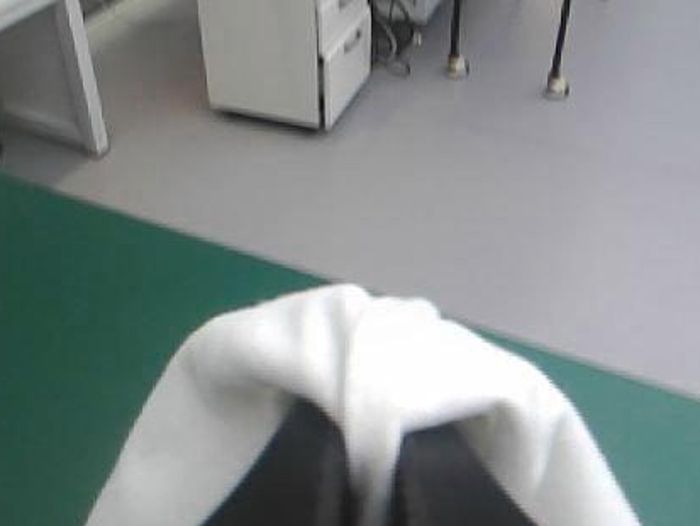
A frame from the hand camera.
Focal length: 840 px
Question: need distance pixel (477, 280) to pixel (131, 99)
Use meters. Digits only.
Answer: 1.33

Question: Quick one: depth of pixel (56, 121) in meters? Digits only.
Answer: 2.43

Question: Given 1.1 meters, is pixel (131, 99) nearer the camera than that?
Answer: no

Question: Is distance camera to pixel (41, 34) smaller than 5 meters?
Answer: yes

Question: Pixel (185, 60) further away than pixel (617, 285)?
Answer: yes

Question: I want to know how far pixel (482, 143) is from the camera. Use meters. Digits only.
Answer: 2.42

